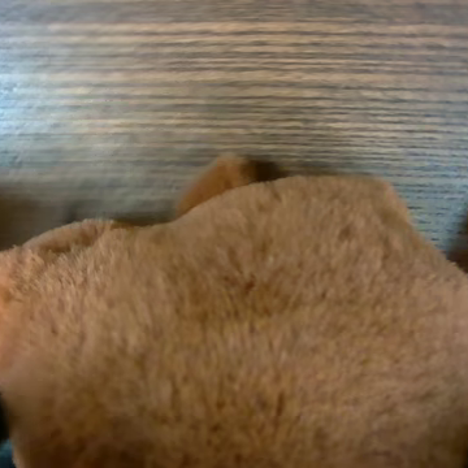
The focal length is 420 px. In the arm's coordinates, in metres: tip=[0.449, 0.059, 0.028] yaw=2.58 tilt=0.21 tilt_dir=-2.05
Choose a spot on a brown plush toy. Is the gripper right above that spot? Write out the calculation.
Brown plush toy: at (252, 333)
Going straight down, the gripper lands at: (215, 317)
Error right in the image ≈ 0.007 m
Error up in the image ≈ 0.025 m, ignoring height (the point only appears below the landing spot because of the viewpoint)
Image right, in the arm's axes = (cos(yaw), sin(yaw)) = (cos(2.58), sin(2.58)) = (-0.846, 0.533)
Image up, in the arm's axes = (-sin(yaw), cos(yaw)) = (-0.533, -0.846)
Move = error right × image right + error up × image up = 0.007 × (-0.846, 0.533) + 0.025 × (-0.533, -0.846) = (-0.019, -0.017) m
New position = tip + move = (0.449, 0.059) + (-0.019, -0.017) = (0.430, 0.042) m
Length of the move = √((-0.019)² + (-0.017)²) = 0.025 m
Lined up (within 0.02 m)? 0.025 ≥ 0.02, so no
